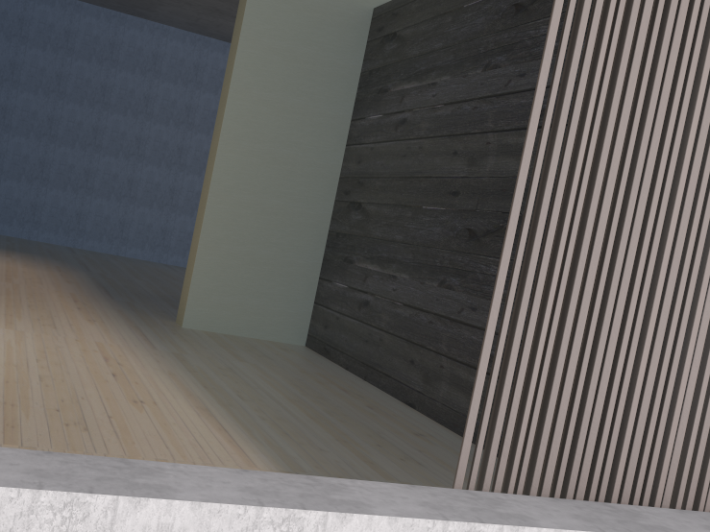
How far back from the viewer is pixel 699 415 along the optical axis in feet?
6.28

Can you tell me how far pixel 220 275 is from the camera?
508 centimetres

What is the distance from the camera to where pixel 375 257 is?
15.1 feet

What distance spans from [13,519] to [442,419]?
266 centimetres

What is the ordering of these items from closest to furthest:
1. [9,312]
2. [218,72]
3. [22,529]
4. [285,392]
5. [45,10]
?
[22,529] < [285,392] < [9,312] < [45,10] < [218,72]

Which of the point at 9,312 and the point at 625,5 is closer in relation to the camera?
the point at 625,5

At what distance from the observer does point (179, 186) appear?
10154 mm

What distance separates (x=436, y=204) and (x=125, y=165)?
6643mm

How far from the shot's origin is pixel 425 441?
129 inches

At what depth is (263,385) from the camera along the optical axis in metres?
3.74

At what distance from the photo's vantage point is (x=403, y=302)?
4204mm

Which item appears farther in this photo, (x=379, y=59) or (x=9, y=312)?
(x=379, y=59)

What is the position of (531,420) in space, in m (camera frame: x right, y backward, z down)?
(0.36, -1.75, 0.31)

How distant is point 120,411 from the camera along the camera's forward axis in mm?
2766

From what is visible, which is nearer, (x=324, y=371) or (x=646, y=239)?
(x=646, y=239)

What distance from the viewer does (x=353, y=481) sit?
156 centimetres

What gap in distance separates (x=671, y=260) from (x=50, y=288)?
4.59 meters

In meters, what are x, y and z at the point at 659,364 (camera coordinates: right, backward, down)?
(0.66, -1.88, 0.22)

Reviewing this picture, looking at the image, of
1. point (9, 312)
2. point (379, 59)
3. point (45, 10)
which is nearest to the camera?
point (9, 312)

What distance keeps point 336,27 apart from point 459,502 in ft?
13.5

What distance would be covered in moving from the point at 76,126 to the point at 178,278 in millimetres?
2560

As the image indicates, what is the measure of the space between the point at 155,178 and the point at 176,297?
147 inches

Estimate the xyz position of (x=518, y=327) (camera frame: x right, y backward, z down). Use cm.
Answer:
(33, -171, 12)
